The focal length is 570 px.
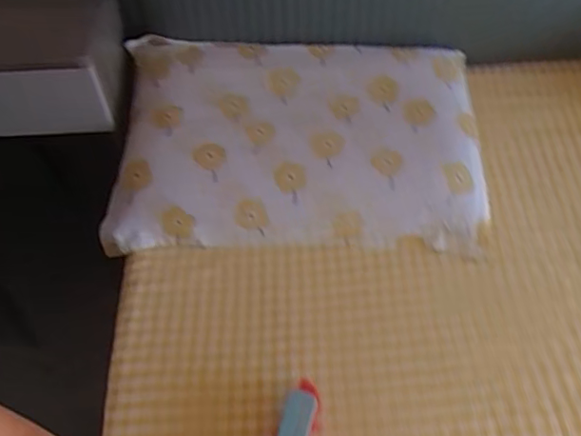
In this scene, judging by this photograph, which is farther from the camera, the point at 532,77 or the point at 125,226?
the point at 532,77

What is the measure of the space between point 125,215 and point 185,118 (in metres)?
0.202

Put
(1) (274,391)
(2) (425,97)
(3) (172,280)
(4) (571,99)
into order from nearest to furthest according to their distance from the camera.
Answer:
(1) (274,391) → (3) (172,280) → (2) (425,97) → (4) (571,99)

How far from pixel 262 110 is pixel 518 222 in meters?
0.485

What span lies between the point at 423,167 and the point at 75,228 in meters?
0.707

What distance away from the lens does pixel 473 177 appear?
3.258ft

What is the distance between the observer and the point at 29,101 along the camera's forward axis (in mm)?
964

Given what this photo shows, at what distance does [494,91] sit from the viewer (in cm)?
116.8

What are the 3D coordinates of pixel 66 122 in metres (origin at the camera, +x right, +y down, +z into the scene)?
(-0.397, -0.169, 1.008)

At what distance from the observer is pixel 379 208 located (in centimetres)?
95.5

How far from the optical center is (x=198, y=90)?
1.019 meters

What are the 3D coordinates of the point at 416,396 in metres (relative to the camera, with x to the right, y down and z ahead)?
(0.183, 0.258, 0.832)

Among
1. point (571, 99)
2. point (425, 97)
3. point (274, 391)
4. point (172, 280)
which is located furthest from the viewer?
point (571, 99)

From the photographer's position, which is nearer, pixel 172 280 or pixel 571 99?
pixel 172 280

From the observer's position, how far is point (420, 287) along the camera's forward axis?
0.931 metres

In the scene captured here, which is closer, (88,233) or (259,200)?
(259,200)

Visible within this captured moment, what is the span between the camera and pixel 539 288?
0.927 m

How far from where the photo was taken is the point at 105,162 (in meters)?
1.076

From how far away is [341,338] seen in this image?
35.05 inches

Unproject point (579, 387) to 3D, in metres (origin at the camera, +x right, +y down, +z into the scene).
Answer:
(0.411, 0.241, 0.820)

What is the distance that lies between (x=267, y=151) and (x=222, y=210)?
131mm

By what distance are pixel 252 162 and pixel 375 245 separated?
25.3 cm

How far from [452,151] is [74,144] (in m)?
0.679
